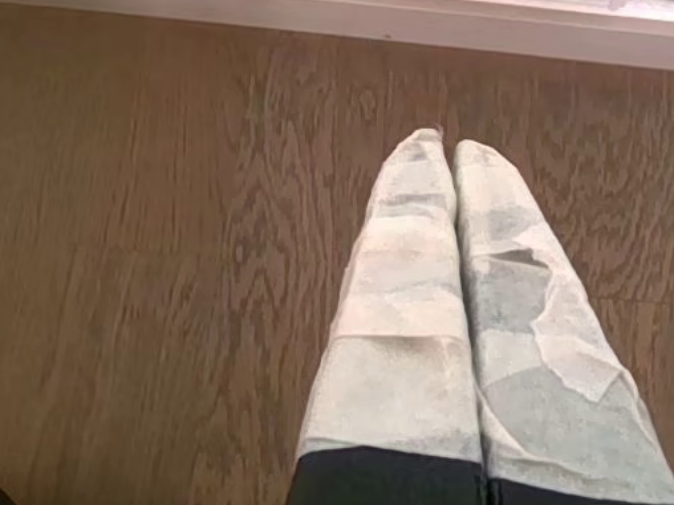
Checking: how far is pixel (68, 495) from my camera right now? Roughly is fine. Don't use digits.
Seven hundred twenty-six millimetres.
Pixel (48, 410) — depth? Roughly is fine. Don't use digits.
Seven hundred forty-two millimetres.
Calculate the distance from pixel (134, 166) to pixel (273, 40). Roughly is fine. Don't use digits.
One hundred eighty-two millimetres.
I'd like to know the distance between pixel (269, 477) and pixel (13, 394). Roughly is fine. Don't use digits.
Two hundred thirty-two millimetres.
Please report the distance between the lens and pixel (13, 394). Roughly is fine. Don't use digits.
Seven hundred forty-seven millimetres.
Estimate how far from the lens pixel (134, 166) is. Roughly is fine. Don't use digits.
Seven hundred ninety-nine millimetres.
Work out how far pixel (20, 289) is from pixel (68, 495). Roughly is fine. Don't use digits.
One hundred eighty-four millimetres.
